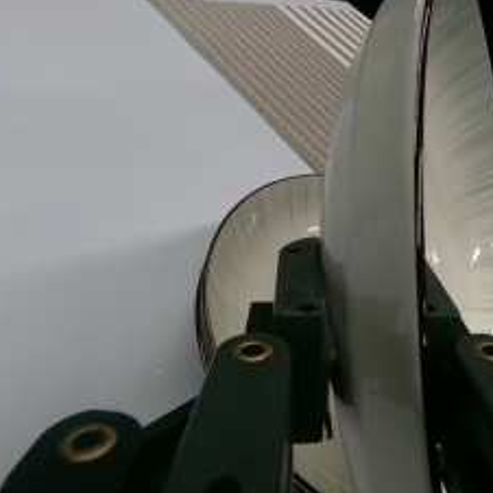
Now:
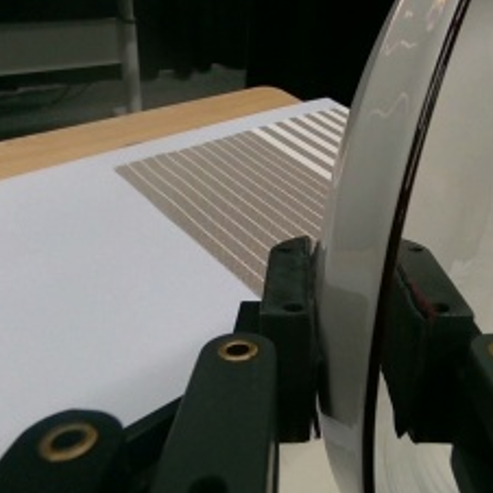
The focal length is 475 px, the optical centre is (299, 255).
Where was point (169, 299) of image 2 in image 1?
[199, 115]
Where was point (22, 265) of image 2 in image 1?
[59, 50]
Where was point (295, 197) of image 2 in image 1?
[315, 71]
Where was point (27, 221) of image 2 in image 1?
[61, 16]
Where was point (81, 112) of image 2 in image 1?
out of view
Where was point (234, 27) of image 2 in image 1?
out of view
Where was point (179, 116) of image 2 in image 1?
out of view
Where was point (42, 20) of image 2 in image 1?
out of view
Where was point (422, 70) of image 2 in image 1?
moved
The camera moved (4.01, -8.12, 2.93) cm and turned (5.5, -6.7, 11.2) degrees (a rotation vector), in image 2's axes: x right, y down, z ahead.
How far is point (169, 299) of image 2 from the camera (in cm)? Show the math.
Same point in image 1: (199, 115)
Lens distortion: small
Corrected for the turn = (199, 115) rotated by (-5.5, 6.7, -11.2) degrees = (237, 181)
Parallax in y = 181 − 299 = -118 px
Pixels from centre = 181 − 255 = -74 px
Depth = (focal length × move down − pixels from centre × move ahead) / parallax = (475 × (-8.12) − (-74) × 2.93) / (-118) = (-3857 − (-216.82)) / (-118) = -3640.18 / (-118) = 30.8 cm
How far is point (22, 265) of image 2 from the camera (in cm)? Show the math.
Same point in image 1: (59, 50)
Lens distortion: small
Corrected for the turn = (59, 50) rotated by (-5.5, 6.7, -11.2) degrees = (103, 151)
Parallax in y = 151 − 265 = -114 px
Pixels from centre = 151 − 255 = -104 px
Depth = (focal length × move down − pixels from centre × move ahead) / parallax = (475 × (-8.12) − (-104) × 2.93) / (-114) = (-3857 − (-304.72)) / (-114) = -3552.28 / (-114) = 31.2 cm
